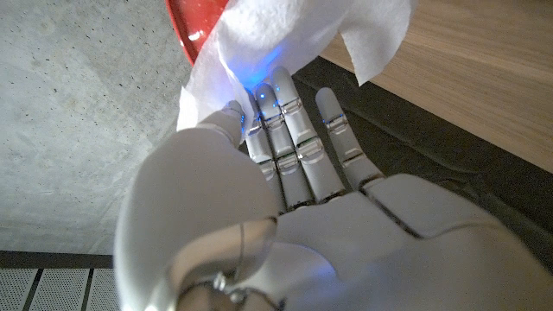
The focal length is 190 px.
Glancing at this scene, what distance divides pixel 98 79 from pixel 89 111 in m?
0.13

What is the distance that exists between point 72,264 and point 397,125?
63.37 inches

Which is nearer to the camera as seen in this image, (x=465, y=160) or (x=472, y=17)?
(x=472, y=17)

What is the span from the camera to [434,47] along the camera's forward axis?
289 mm

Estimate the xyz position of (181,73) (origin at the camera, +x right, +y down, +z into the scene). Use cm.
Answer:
(-37.8, -32.9, 79.4)

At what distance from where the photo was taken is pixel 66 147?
30.17 inches

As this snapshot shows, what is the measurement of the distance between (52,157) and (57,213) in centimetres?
30.9

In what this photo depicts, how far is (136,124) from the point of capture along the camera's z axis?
83.2 centimetres

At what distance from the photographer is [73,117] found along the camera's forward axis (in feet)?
2.37

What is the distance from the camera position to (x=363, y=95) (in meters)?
0.53

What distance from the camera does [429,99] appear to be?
0.38 meters

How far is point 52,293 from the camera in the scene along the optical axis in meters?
0.93

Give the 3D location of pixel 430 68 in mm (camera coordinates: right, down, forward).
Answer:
(266, -142, 323)

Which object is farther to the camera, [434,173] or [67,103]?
[67,103]

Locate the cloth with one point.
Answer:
(294,39)

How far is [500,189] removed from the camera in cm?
30.8

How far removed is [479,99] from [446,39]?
0.11m
